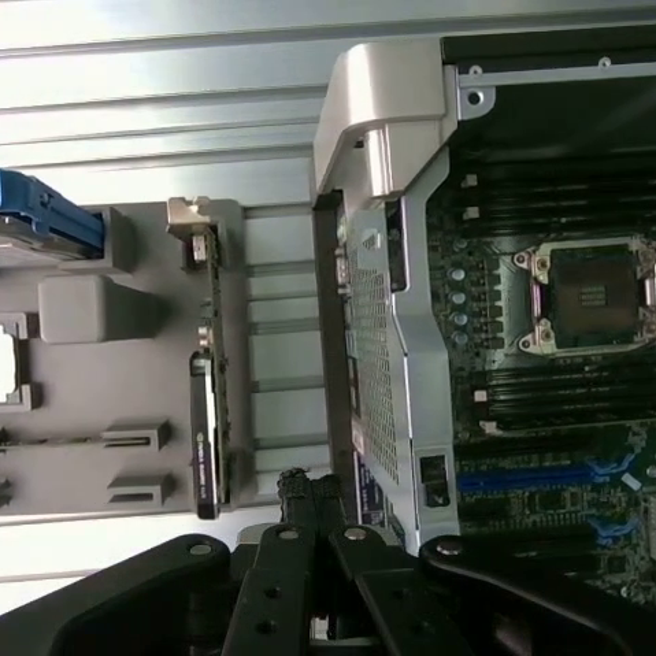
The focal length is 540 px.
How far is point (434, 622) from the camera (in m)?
0.077
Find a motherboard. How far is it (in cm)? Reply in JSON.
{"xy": [575, 266], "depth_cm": 35.1}
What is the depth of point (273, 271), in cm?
37.1
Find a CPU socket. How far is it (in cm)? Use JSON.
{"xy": [593, 286], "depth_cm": 35.1}
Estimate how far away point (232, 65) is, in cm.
36.6
